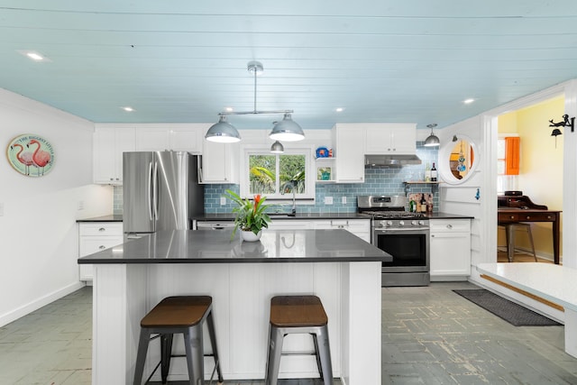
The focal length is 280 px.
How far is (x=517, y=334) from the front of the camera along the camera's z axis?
262 centimetres

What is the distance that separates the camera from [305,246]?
1.90 metres

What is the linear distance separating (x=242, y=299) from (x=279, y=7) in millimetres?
1879

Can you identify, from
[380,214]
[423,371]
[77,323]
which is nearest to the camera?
[423,371]

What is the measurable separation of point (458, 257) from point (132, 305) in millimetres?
4119

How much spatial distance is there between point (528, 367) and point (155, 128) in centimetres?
495

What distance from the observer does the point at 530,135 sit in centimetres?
508

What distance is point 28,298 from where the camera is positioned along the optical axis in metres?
3.10

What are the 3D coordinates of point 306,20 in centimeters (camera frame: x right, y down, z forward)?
(11, -105, 171)

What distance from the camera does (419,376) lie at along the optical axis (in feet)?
6.61

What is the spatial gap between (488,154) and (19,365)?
5378 mm

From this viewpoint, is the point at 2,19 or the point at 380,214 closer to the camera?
the point at 2,19

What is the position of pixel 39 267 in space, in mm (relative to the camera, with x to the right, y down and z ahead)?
(-2896, 869, 3250)

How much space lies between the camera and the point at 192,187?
4059 mm

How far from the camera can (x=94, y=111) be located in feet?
11.9

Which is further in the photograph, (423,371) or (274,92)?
(274,92)

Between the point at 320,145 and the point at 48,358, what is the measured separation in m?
4.01

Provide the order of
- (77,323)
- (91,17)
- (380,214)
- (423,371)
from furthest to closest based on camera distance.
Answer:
(380,214)
(77,323)
(423,371)
(91,17)

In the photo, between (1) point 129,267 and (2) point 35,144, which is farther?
(2) point 35,144

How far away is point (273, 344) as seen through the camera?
153cm

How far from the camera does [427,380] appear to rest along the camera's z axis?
6.46ft

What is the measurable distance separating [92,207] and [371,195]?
432 centimetres

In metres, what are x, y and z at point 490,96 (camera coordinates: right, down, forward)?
(2.28, -1.08, 3.15)
